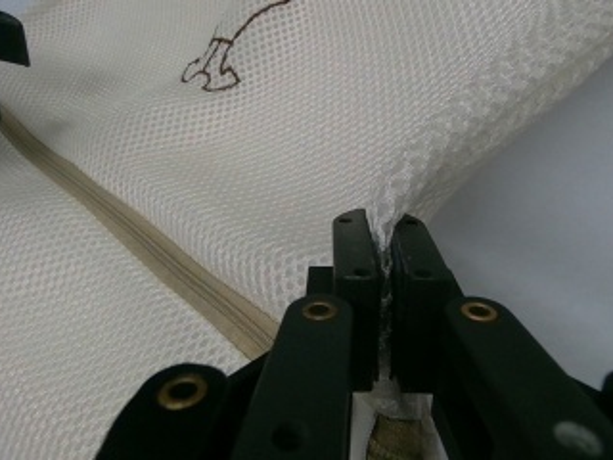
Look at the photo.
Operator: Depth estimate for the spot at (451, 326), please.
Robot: ~66mm
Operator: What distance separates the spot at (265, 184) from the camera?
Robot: ~189mm
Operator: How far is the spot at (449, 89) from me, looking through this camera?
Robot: ~164mm
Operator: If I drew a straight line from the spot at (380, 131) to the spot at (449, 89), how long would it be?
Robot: ~32mm
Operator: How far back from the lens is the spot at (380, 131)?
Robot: ~177mm
